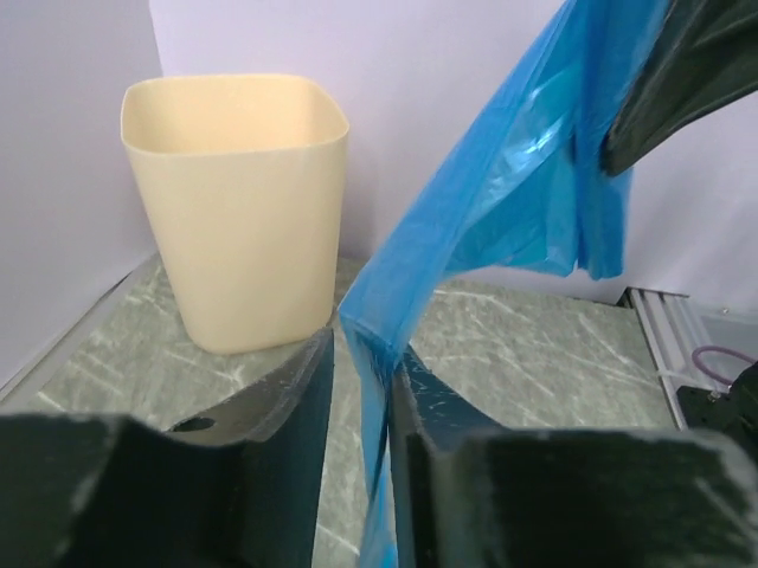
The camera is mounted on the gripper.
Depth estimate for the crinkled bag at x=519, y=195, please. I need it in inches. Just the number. 5.7
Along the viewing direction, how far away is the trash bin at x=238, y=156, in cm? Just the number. 38.4
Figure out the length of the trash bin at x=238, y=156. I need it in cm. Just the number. 32.0
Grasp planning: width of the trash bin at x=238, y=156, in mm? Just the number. 181
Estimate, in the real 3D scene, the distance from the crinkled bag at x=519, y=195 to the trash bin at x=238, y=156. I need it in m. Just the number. 0.300
